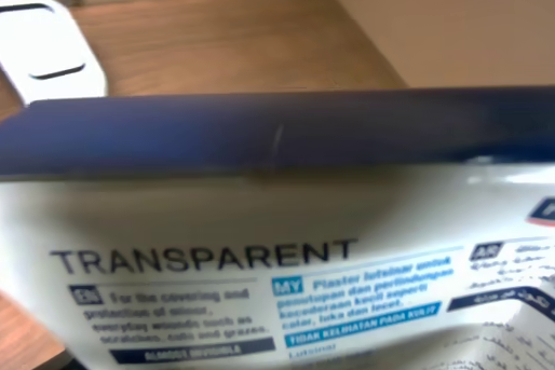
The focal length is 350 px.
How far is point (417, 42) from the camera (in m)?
0.87
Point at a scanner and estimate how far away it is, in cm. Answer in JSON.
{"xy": [37, 43], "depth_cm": 39.3}
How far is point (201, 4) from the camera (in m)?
0.67
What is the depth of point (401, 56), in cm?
91.3
